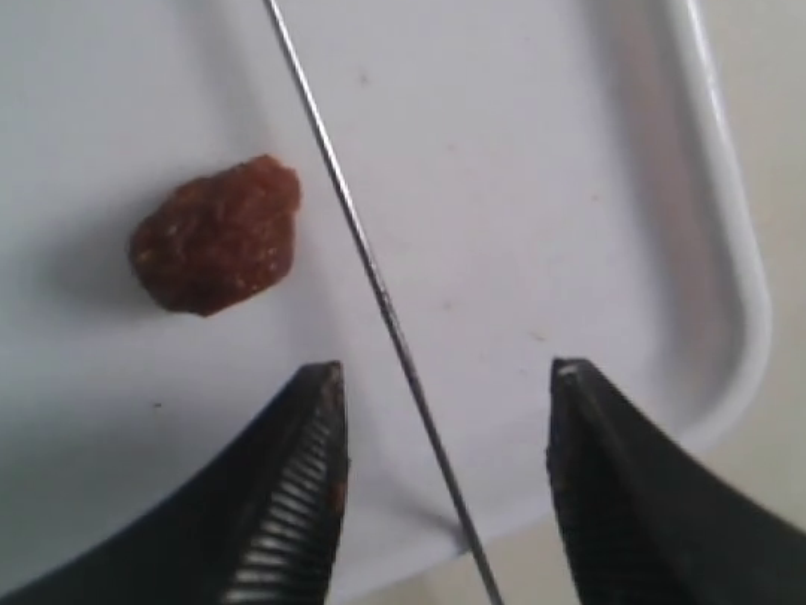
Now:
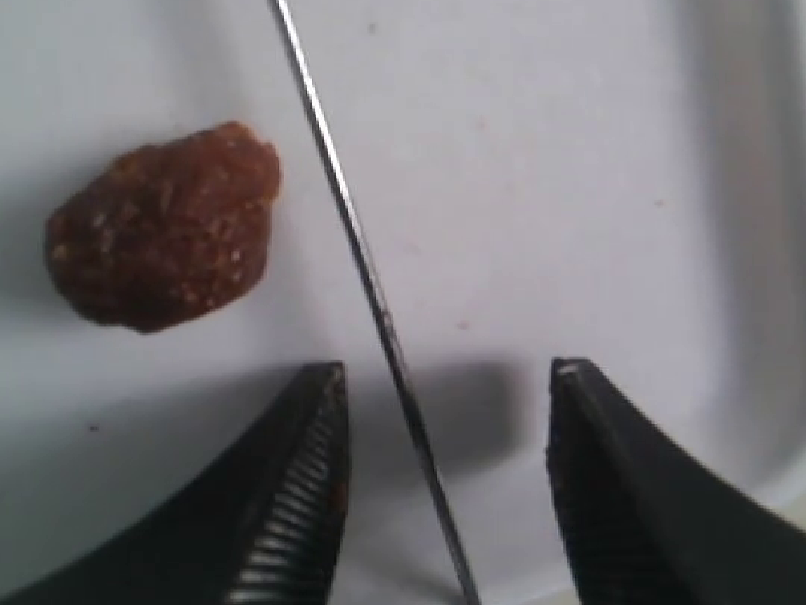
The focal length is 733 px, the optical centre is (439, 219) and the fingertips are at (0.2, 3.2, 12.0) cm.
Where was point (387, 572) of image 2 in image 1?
[396, 510]
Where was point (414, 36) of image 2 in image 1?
[397, 78]
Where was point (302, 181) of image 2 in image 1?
[316, 196]
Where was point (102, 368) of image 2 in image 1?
[169, 351]
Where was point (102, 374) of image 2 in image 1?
[169, 356]
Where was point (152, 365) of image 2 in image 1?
[210, 345]
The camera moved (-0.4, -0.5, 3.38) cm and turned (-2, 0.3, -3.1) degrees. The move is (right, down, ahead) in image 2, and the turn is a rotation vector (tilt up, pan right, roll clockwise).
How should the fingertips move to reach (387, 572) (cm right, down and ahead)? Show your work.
Same point in image 1: (396, 510)
Lens distortion: small
With the camera's turn undone = (396, 510) rotated by (2, -0.3, 3.1) degrees = (378, 478)
Parallax in y = 478 - 572 = -94 px
Pixels from centre = 478 - 219 = 259 px
Depth = (focal length * move down - pixels from centre * move ahead) / parallax = (733 * (-0.5) - 259 * 3.38) / (-94) = (-366.5 - 875.42) / (-94) = -1241.92 / (-94) = 13.2 cm
Right of the camera = (x - centre x) * depth / focal length = (387 - 439) * 13.2 / 733 = -0.9 cm
Down from the camera = (y - centre y) * depth / focal length = (572 - 219) * 13.2 / 733 = 6.4 cm
From the fingertips = (right, down, depth) - fingertips = (-0.9, 6.4, 13.2) - (0.2, 3.2, 12.0) = (-1.1, 3.2, 1.2) cm
Between the fingers? no
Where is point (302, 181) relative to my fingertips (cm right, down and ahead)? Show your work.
Same point in image 1: (316, 196)
Lens distortion: small
With the camera's turn undone = (316, 196) rotated by (2, -0.3, 3.1) degrees = (314, 164)
Parallax in y = 164 - 181 = -17 px
Pixels from centre = 164 - 219 = -55 px
Depth = (focal length * move down - pixels from centre * move ahead) / parallax = (733 * (-0.5) - (-55) * 3.38) / (-17) = (-366.5 - (-185.9)) / (-17) = -180.6 / (-17) = 10.6 cm
Right of the camera = (x - centre x) * depth / focal length = (302 - 439) * 10.6 / 733 = -2.0 cm
Down from the camera = (y - centre y) * depth / focal length = (181 - 219) * 10.6 / 733 = -0.5 cm
From the fingertips = (right, down, depth) - fingertips = (-2.0, -0.5, 10.6) - (0.2, 3.2, 12.0) = (-2.2, -3.7, -1.4) cm
Between the fingers? no
